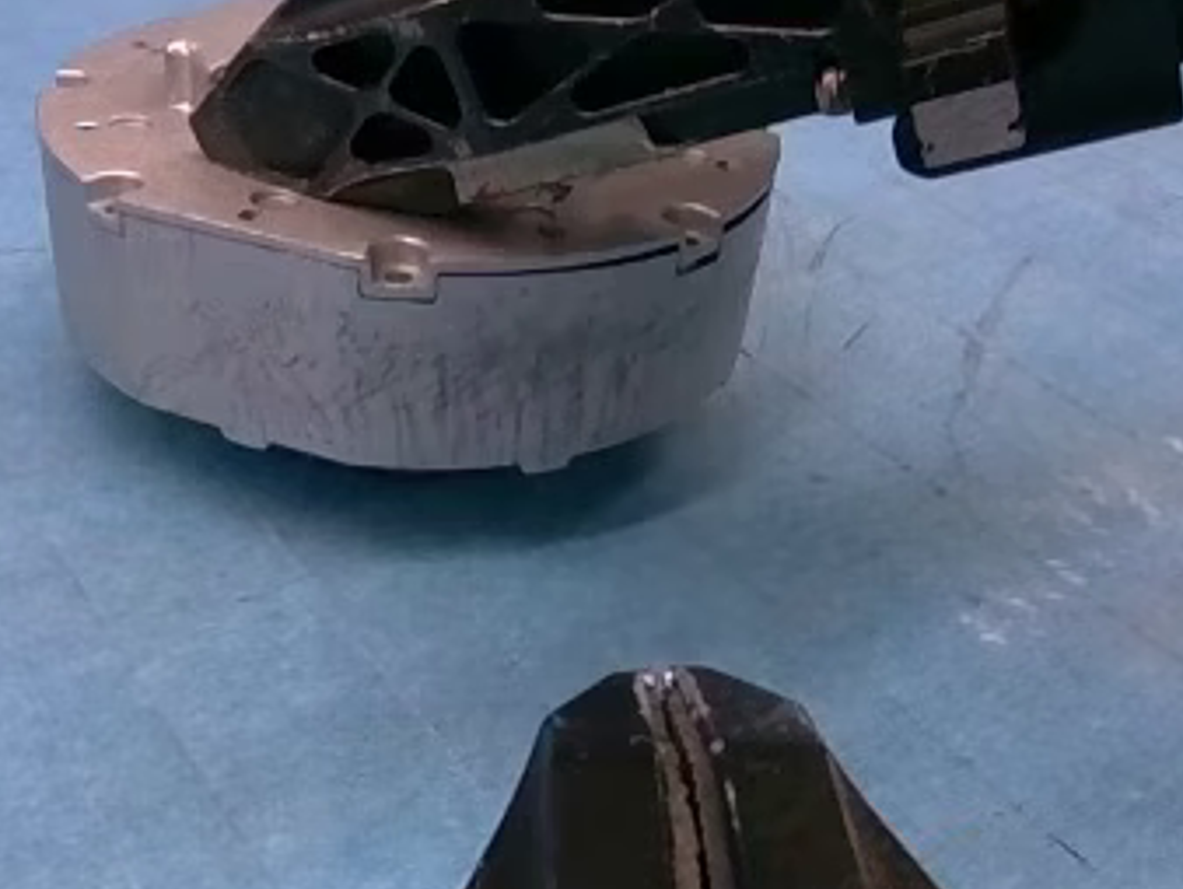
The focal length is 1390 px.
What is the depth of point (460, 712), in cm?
14.0
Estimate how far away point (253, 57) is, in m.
0.146
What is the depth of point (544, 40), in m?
0.132
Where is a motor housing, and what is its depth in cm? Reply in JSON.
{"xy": [414, 330], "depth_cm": 14.8}
